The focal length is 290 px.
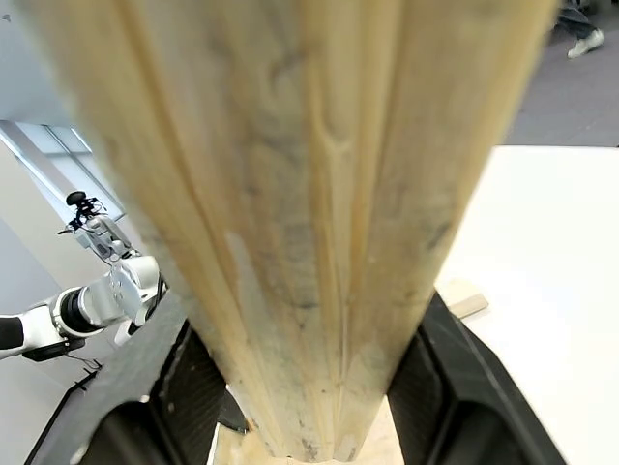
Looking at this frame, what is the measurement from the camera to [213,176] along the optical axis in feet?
0.13

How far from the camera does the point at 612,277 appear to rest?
0.23m

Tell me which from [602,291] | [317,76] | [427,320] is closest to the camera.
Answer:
[317,76]

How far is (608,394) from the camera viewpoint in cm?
17.9

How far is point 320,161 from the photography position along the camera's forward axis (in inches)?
1.50

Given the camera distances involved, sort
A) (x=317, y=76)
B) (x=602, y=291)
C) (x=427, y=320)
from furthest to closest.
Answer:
1. (x=602, y=291)
2. (x=427, y=320)
3. (x=317, y=76)

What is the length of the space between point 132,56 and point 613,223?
1.257 ft

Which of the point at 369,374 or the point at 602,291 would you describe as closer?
the point at 369,374

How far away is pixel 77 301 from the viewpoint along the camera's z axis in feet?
1.21

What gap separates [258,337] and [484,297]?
27.0cm

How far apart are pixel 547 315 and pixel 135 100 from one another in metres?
0.30

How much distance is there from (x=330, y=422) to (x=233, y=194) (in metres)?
0.07

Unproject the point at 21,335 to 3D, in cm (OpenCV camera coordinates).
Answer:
(-35.3, 10.5, 35.9)

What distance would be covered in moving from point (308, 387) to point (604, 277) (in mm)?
292

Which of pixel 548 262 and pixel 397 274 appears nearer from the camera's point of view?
pixel 397 274

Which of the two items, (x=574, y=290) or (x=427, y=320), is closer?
(x=427, y=320)

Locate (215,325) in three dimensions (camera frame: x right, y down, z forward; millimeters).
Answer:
(-19, 15, 60)

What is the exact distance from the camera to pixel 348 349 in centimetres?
6.1

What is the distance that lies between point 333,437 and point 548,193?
39.0 centimetres

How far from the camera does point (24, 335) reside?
0.36 metres

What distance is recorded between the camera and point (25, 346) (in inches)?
14.17

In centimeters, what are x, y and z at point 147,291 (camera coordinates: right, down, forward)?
(-17.5, 4.4, 32.4)

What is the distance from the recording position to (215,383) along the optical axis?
71mm
